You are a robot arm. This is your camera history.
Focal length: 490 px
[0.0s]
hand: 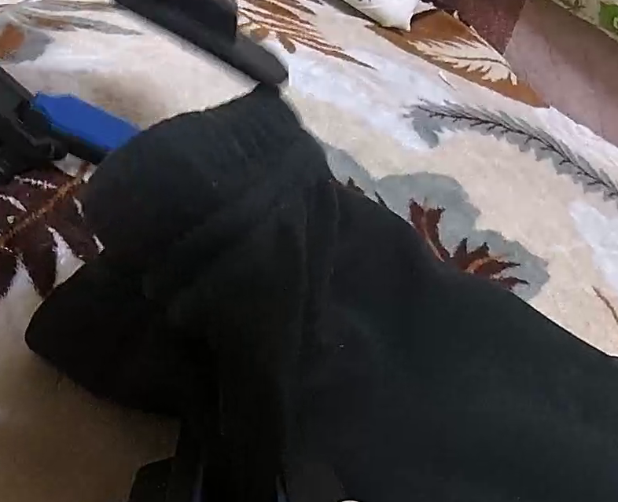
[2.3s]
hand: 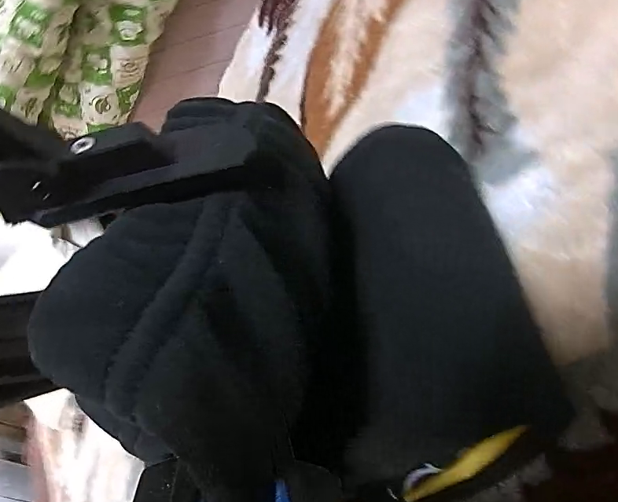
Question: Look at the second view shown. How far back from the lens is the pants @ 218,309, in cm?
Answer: 9.3 cm

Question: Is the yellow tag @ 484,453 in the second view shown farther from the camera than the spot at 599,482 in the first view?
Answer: No

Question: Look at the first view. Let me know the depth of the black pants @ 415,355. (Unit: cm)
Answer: 14.5 cm

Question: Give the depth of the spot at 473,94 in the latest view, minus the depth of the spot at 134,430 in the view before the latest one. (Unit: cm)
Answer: 4.5 cm

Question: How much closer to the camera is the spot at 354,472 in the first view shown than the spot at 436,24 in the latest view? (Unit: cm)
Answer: 6.8 cm

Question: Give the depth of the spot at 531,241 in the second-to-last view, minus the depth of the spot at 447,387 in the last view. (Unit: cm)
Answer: 13.2 cm

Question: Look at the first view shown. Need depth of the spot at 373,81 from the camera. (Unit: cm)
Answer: 28.8 cm

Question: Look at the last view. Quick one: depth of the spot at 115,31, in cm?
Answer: 39.5 cm

